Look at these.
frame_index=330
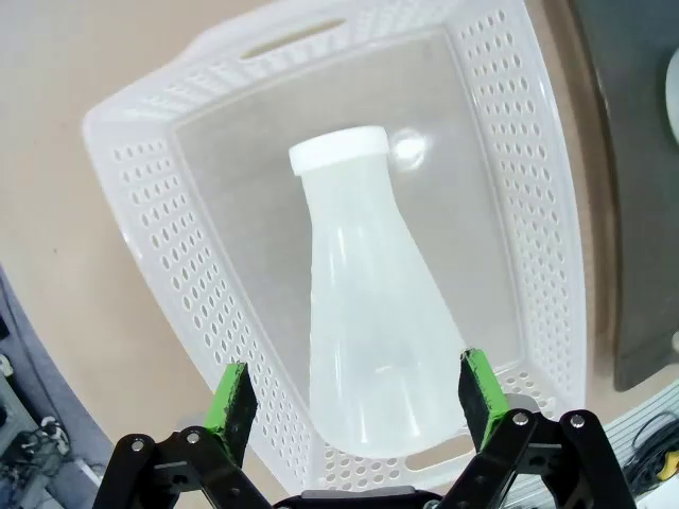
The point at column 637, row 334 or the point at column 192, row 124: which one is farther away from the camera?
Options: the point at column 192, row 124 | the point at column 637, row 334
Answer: the point at column 637, row 334
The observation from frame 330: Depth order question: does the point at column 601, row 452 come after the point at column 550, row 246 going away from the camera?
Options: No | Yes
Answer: No
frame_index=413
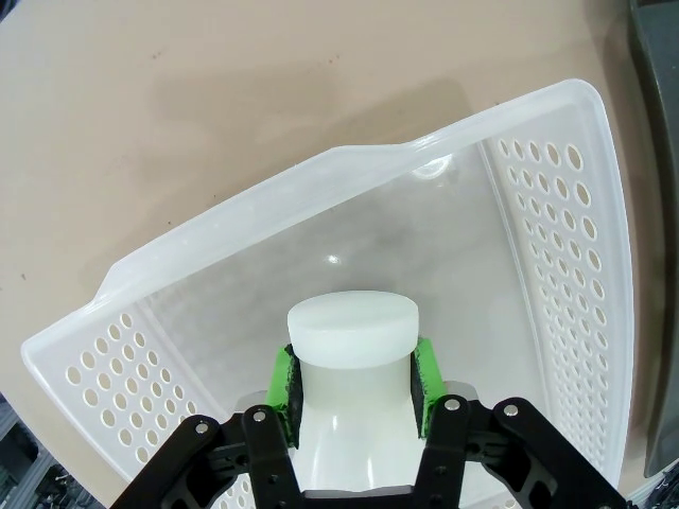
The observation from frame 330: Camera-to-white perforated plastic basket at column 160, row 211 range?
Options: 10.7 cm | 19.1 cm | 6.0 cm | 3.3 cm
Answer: 19.1 cm
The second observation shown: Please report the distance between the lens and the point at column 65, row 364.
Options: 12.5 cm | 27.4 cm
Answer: 12.5 cm
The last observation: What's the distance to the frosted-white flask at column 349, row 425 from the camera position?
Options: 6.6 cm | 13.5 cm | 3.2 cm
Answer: 13.5 cm
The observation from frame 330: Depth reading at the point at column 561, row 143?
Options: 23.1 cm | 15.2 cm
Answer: 15.2 cm
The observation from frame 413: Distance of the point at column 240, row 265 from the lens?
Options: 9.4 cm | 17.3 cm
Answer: 17.3 cm
